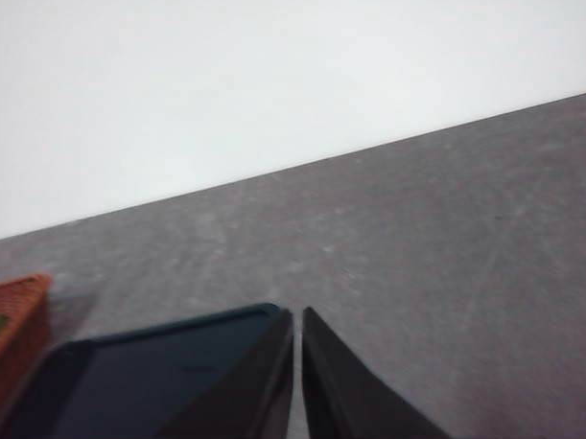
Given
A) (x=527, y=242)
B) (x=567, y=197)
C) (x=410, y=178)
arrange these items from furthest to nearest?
1. (x=410, y=178)
2. (x=567, y=197)
3. (x=527, y=242)

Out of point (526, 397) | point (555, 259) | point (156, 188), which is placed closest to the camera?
point (526, 397)

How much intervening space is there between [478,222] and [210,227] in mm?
367

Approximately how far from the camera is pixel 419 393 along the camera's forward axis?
1.030ft

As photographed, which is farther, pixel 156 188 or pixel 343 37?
pixel 156 188

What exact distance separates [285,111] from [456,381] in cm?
51.1

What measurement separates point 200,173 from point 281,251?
31.0 centimetres

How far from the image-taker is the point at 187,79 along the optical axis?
69.3 cm

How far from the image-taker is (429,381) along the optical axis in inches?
12.62

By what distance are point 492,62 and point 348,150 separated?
0.830 feet

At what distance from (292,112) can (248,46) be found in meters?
0.12

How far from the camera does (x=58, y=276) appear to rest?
64.6cm

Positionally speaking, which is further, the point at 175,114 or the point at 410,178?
the point at 175,114

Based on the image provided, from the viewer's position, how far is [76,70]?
696mm

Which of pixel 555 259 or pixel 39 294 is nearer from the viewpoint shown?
pixel 555 259

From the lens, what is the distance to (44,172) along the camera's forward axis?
0.79 m

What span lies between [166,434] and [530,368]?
0.31 m

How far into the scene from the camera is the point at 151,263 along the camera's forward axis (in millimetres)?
598

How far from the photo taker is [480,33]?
63.9cm

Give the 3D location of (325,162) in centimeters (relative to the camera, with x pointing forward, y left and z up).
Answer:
(73.3, -5.5, 9.7)

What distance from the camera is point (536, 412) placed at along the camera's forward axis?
0.28 metres

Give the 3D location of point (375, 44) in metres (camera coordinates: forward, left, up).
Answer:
(0.654, -0.124, 0.264)

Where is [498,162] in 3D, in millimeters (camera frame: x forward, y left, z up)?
(569, -270, 75)
